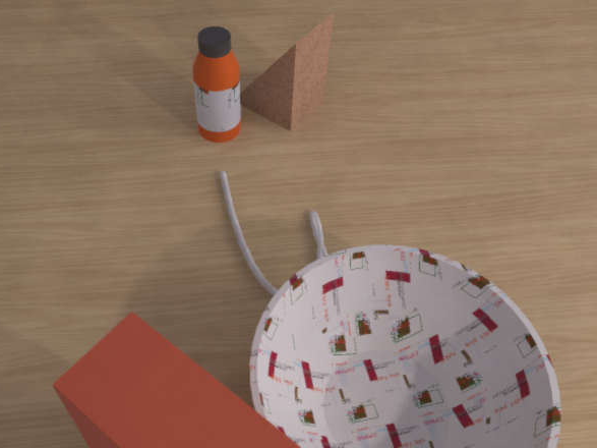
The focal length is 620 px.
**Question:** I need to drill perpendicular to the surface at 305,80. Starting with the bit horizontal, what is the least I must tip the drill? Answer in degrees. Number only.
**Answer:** 0

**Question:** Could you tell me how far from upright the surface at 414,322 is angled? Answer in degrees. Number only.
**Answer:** 42

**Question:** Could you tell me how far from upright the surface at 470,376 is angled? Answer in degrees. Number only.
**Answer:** 43

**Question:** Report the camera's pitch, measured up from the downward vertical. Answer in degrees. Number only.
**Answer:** 38

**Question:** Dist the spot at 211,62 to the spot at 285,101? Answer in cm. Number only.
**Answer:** 9.3

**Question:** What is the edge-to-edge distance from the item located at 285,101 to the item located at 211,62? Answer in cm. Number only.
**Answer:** 1.9

